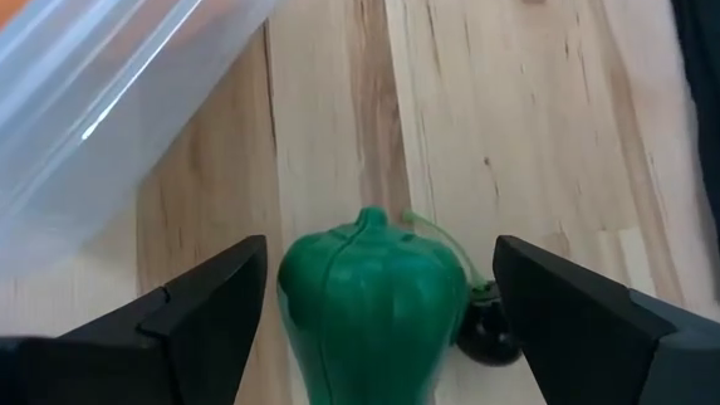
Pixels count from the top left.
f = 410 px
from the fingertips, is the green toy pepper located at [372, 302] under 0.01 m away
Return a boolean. False
